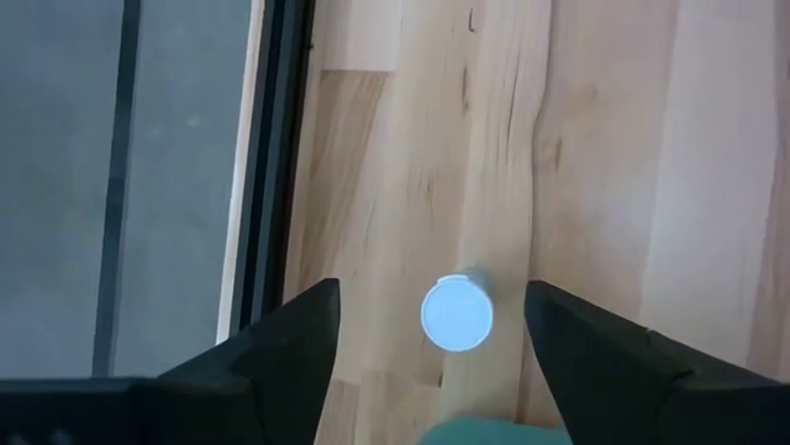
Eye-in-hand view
Q1. How far laterally do the gripper fingers have to travel to be aligned with the small white medicine bottle at [457, 314] in cm? No need to be exact.
A1. From here, 1 cm right.

Q2. Say whether the arm needs to shift left or right to align with the black frame rail at [278, 147].
A2. I'd say left.

